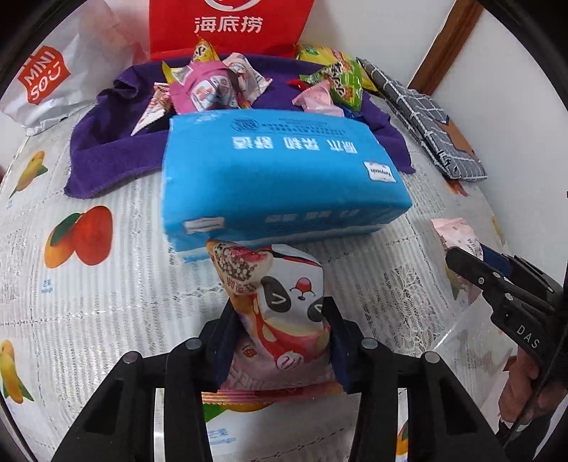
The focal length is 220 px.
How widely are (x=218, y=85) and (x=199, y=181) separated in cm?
10.1

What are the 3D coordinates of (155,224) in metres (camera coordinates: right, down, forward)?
(-0.091, -0.016, 0.140)

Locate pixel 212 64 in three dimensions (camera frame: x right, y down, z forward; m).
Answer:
(-0.058, -0.157, 0.132)

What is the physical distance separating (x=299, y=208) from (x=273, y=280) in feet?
0.127

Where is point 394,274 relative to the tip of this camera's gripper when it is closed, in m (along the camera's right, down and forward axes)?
(0.098, -0.011, 0.037)

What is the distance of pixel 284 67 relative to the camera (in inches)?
9.92

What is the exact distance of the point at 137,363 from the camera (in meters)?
0.060

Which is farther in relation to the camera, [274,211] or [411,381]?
[274,211]

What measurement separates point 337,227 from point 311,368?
3.41 inches

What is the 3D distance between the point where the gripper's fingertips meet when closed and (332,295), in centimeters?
4.1

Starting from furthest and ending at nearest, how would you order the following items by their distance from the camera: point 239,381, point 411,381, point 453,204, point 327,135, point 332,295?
1. point 453,204
2. point 332,295
3. point 327,135
4. point 239,381
5. point 411,381

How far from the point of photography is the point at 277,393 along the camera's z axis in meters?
0.094

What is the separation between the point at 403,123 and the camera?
311 mm

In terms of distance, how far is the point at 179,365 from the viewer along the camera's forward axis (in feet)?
0.201

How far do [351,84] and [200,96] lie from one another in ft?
0.548

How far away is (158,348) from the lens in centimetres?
10.8

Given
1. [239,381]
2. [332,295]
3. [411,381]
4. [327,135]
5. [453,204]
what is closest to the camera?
[411,381]

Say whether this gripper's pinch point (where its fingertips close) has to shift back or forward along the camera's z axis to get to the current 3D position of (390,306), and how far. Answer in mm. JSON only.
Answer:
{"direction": "forward", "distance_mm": 23}

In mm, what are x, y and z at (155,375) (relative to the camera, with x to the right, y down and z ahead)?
(-46, 48, 61)

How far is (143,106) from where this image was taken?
7.18 inches

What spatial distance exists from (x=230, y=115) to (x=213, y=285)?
10.8cm

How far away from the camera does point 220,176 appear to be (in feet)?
0.318

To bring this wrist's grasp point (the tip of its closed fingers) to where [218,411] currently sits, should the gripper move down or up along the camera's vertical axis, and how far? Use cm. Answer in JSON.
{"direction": "down", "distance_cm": 6.1}

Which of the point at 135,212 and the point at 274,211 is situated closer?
the point at 274,211

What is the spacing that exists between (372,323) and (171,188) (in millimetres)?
155

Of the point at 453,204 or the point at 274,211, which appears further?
the point at 453,204

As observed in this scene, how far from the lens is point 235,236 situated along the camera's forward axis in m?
0.111
